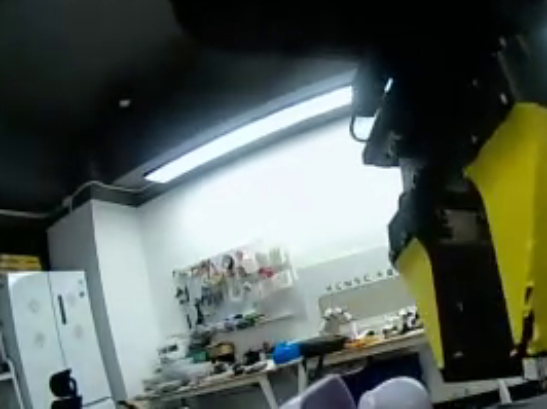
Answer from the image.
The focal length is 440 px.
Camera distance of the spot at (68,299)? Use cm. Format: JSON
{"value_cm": 326.5}

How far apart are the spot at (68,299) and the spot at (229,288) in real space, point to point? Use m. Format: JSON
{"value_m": 1.384}

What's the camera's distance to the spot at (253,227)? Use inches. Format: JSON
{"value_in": 143.4}

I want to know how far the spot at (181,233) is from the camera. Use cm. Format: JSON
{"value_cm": 397.9}

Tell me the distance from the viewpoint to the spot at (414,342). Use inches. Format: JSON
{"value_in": 91.3}

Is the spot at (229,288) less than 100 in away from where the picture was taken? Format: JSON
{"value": false}

